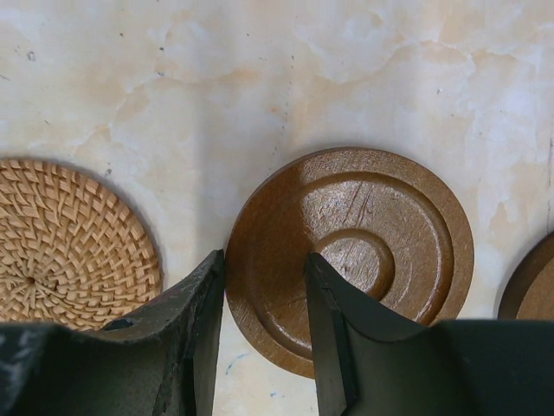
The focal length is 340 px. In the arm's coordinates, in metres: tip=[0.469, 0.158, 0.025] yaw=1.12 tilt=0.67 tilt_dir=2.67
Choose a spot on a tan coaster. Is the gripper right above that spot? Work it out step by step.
Tan coaster: at (69, 247)
Going straight down, the gripper lands at: (268, 256)
Error right in the image ≈ -0.084 m
Error up in the image ≈ 0.005 m
Image right, in the arm's axes = (cos(yaw), sin(yaw)) = (cos(1.12), sin(1.12)) = (0.436, 0.900)
Image up, in the arm's axes = (-sin(yaw), cos(yaw)) = (-0.900, 0.436)
Move = error right * image right + error up * image up = -0.084 * (0.436, 0.900) + 0.005 * (-0.900, 0.436) = (-0.041, -0.073) m
Target = tip + move = (0.469, 0.158) + (-0.041, -0.073) = (0.428, 0.085) m
Distance to move = sqrt((-0.041)^2 + (-0.073)^2) = 0.084 m
Lined up (within 0.02 m)? 0.084 >= 0.02, so no
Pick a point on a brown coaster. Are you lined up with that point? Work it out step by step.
Brown coaster: at (351, 251)
Going straight down, the gripper lands at: (268, 256)
Error right in the image ≈ 0.036 m
Error up in the image ≈ 0.003 m
Image right, in the arm's axes = (cos(yaw), sin(yaw)) = (cos(1.12), sin(1.12)) = (0.436, 0.900)
Image up, in the arm's axes = (-sin(yaw), cos(yaw)) = (-0.900, 0.436)
Move = error right * image right + error up * image up = 0.036 * (0.436, 0.900) + 0.003 * (-0.900, 0.436) = (0.013, 0.034) m
Target = tip + move = (0.469, 0.158) + (0.013, 0.034) = (0.482, 0.192) m
Distance to move = sqrt(0.013^2 + 0.034^2) = 0.036 m
Lined up (within 0.02 m)? 0.036 >= 0.02, so no
